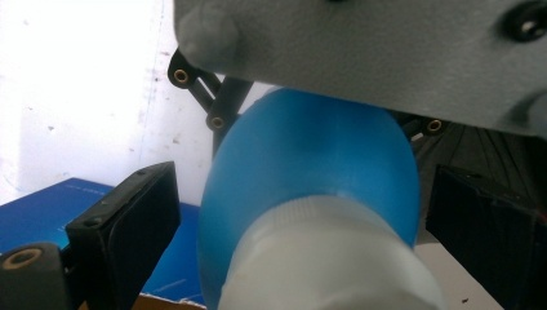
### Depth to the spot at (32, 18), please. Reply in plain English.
Somewhere near 31.5 cm.

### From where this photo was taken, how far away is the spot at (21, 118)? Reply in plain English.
34.3 cm from the camera.

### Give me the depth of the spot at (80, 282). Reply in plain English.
It's about 7.4 cm away.

